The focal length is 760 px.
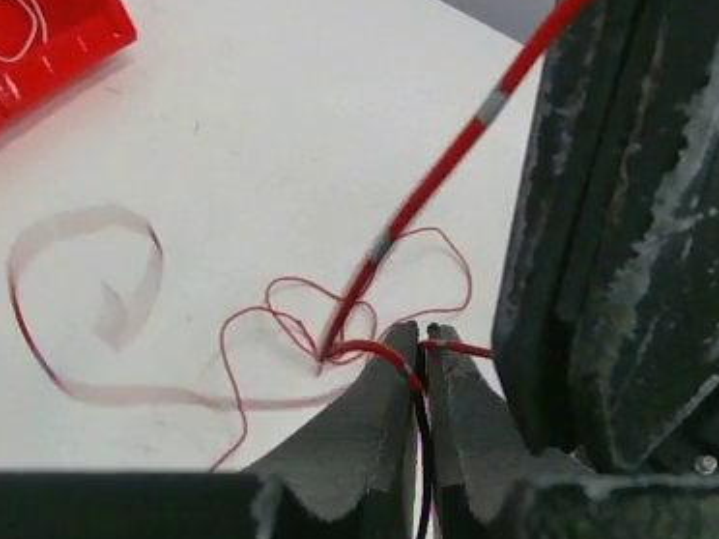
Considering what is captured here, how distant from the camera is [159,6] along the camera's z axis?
25.03 inches

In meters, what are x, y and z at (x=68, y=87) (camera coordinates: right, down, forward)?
(-0.209, -0.131, 0.564)

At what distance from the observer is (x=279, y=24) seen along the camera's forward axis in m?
0.656

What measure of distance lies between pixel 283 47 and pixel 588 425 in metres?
0.619

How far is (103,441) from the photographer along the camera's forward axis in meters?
0.436

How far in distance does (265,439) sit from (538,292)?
414 millimetres

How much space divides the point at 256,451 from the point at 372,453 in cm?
38.2

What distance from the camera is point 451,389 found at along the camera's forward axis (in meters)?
0.106

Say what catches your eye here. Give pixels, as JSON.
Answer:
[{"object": "red cable", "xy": [445, 174]}]

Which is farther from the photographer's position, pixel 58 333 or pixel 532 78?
pixel 532 78

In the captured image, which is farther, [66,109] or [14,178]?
[66,109]

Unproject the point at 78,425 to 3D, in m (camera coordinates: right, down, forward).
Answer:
(-0.155, 0.087, 0.438)

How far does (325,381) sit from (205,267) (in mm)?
110

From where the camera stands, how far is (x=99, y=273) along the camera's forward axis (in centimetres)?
49.2

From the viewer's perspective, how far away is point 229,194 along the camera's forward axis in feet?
1.794

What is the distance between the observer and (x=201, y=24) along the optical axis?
25.02 inches

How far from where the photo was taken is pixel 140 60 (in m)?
0.597

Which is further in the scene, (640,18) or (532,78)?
(532,78)
